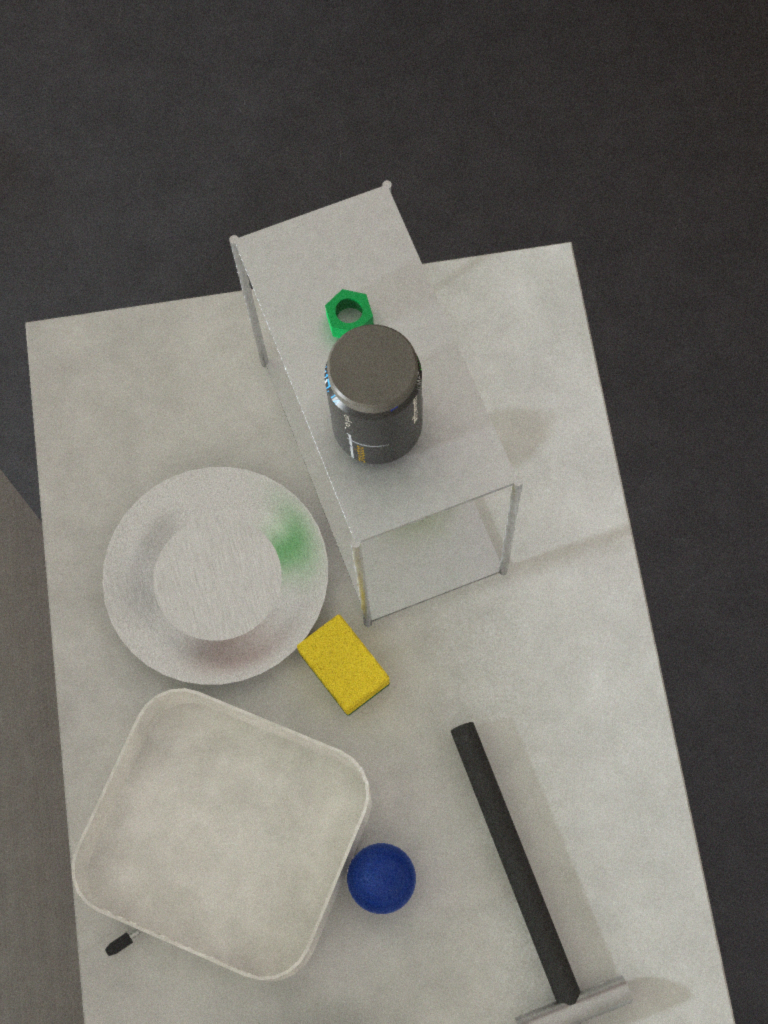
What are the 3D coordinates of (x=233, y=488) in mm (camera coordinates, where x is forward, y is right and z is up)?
(1644, -159, 25)

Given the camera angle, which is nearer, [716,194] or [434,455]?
[434,455]

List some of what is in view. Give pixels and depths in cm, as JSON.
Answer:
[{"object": "hammer", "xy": [533, 901], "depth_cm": 149.3}, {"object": "plug", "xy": [121, 943], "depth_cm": 150.4}]

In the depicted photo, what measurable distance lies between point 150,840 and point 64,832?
2.366 feet

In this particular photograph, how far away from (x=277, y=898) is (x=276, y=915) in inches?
0.64

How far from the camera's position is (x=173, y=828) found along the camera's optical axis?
1546 mm

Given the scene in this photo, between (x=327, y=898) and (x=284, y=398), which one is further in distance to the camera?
(x=284, y=398)

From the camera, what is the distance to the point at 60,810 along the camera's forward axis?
2.211 metres

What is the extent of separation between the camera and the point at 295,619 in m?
1.597

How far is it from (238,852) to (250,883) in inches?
1.28

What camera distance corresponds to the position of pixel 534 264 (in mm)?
1732

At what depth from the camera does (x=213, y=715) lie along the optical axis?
1.580 metres

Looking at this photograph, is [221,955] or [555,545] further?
[555,545]

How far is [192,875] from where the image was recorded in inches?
60.29

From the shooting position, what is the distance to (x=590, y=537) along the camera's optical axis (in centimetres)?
163.1

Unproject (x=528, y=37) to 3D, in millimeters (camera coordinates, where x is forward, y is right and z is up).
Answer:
(2681, 250, 820)

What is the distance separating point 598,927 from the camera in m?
1.508

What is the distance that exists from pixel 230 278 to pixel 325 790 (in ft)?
3.986
